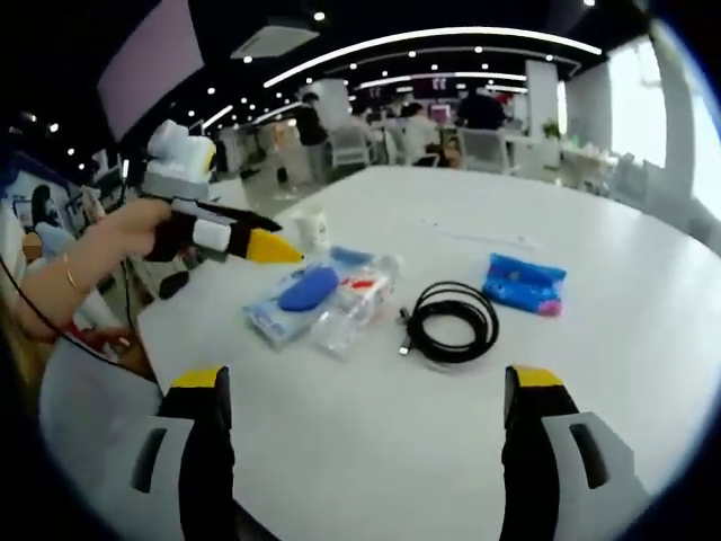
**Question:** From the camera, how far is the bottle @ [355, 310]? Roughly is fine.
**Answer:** 278 mm

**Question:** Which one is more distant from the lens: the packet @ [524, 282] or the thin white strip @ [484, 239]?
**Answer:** the thin white strip

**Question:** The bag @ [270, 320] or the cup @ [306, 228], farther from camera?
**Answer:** the cup

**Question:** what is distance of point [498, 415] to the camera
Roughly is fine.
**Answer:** 173 mm

